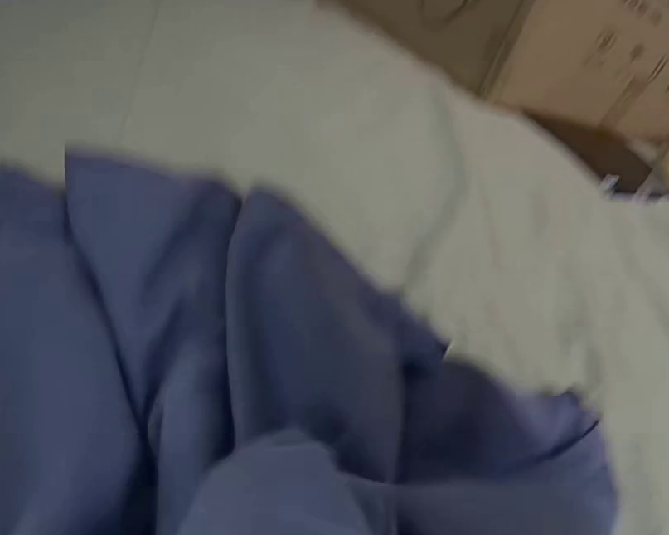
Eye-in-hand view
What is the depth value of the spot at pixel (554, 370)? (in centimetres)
24.5 centimetres
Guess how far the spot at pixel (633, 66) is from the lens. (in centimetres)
57.2 centimetres
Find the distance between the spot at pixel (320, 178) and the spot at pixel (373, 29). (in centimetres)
48.0 centimetres
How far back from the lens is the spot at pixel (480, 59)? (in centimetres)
53.8 centimetres
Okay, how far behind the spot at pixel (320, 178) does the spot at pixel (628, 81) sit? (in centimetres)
27.7 centimetres
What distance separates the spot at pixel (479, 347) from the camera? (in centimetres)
24.1 centimetres
